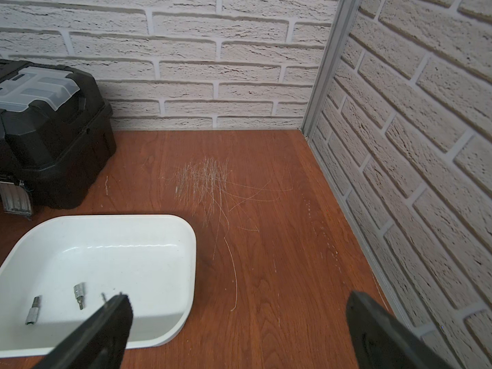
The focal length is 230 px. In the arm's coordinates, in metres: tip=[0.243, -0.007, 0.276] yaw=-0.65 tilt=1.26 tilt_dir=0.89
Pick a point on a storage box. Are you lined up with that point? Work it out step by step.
Storage box: pixel (192, 258)
Where the gripper would land, going straight down: below the picture
Error right in the picture ≈ -0.050 m
Error up in the picture ≈ 0.123 m
Picture right, in the arm's axes = (cos(yaw), sin(yaw)) = (cos(-0.65), sin(-0.65)) = (0.796, -0.605)
Picture up, in the arm's axes = (-sin(yaw), cos(yaw)) = (0.605, 0.796)
Move = error right × picture right + error up × picture up = -0.050 × (0.796, -0.605) + 0.123 × (0.605, 0.796) = (0.035, 0.128) m
New position = tip + move = (0.243, -0.007) + (0.035, 0.128) = (0.278, 0.121) m
Length of the move = √(0.035² + 0.128²) = 0.133 m
Lined up (within 0.02 m)? 0.133 ≥ 0.02, so no
